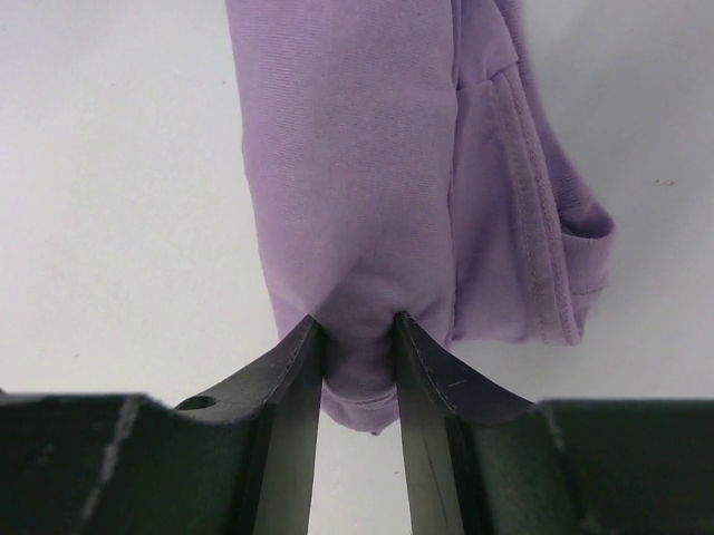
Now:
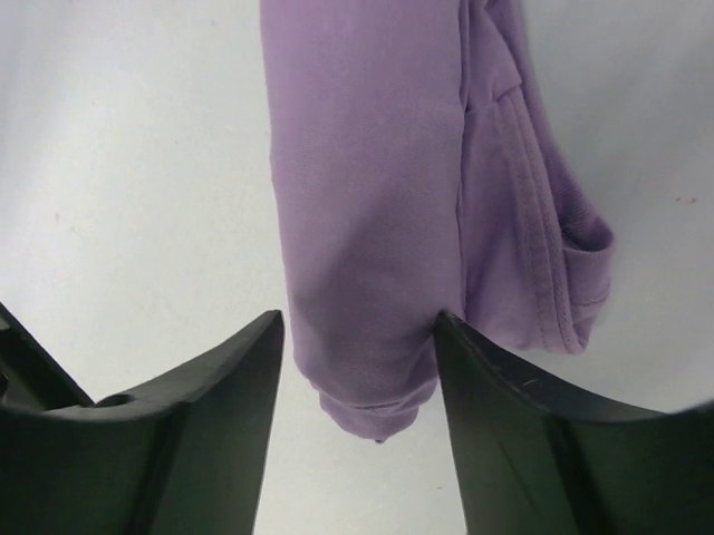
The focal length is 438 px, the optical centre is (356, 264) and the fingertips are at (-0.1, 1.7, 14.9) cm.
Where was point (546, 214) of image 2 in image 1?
[544, 200]
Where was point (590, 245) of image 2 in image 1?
[588, 232]
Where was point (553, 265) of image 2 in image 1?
[553, 254]
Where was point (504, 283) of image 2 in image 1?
[500, 275]
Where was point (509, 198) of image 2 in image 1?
[504, 184]
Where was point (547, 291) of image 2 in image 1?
[546, 281]
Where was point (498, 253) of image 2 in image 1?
[492, 243]
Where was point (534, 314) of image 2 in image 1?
[533, 306]
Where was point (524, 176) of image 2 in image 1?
[522, 160]
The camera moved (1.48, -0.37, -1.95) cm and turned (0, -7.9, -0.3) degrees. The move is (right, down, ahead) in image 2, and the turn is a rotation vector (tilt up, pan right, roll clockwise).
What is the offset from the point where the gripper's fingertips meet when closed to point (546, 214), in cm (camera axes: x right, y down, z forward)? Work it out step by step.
Same point in image 1: (544, 200)
Lens distortion: small
Corrected for the turn = (544, 200) rotated by (0, 7.9, 0.3) degrees = (621, 197)
Parallax in x = 621 - 546 = 75 px
Pixels from centre = 621 - 356 = 265 px
Depth = (focal length * move right - pixels from centre * move ahead) / parallax = (438 * 1.48 - 265 * (-1.95)) / 75 = (648.24 - (-516.75)) / 75 = 1164.99 / 75 = 15.5 cm
Right of the camera = (x - centre x) * depth / focal length = (546 - 356) * 15.5 / 438 = 6.7 cm
Down from the camera = (y - centre y) * depth / focal length = (214 - 264) * 15.5 / 438 = -1.8 cm
From the fingertips = (right, down, depth) - fingertips = (6.7, -1.8, 15.5) - (-0.1, 1.7, 14.9) = (6.8, -3.5, 0.6) cm
If I closed now, would that point be between the fingertips? no
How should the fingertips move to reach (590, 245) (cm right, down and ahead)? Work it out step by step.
Same point in image 1: (588, 232)
Lens distortion: small
Corrected for the turn = (588, 232) rotated by (0, 7.9, 0.3) degrees = (672, 231)
Parallax in x = 672 - 590 = 82 px
Pixels from centre = 672 - 356 = 316 px
Depth = (focal length * move right - pixels from centre * move ahead) / parallax = (438 * 1.48 - 316 * (-1.95)) / 82 = (648.24 - (-616.2)) / 82 = 1264.44 / 82 = 15.4 cm
Right of the camera ~ 8.4 cm
Down from the camera ~ -0.7 cm
From the fingertips = (right, down, depth) - fingertips = (8.4, -0.7, 15.4) - (-0.1, 1.7, 14.9) = (8.5, -2.4, 0.5) cm
If I closed now, would that point be between the fingertips? no
